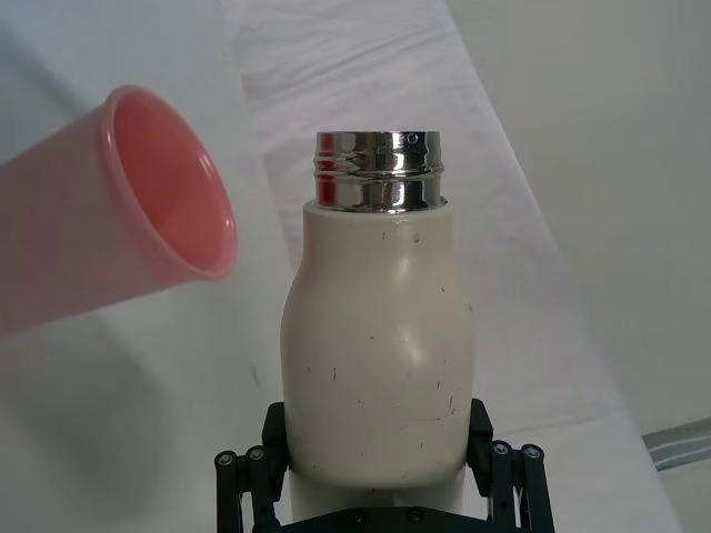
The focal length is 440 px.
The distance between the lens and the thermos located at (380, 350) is 5.0 inches.
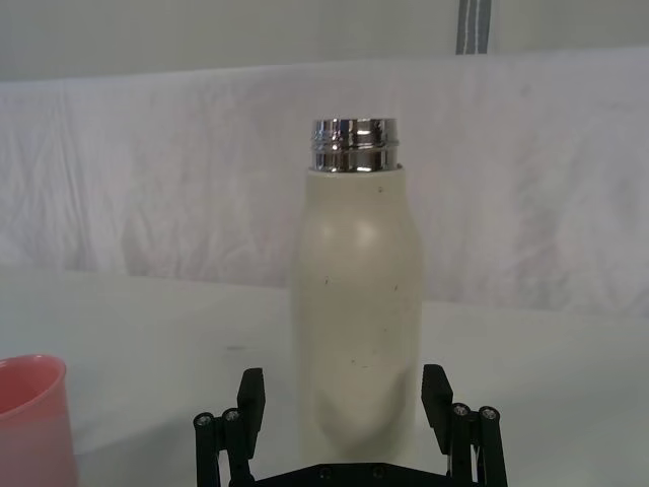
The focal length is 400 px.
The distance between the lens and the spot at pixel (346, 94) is 21.0 inches.
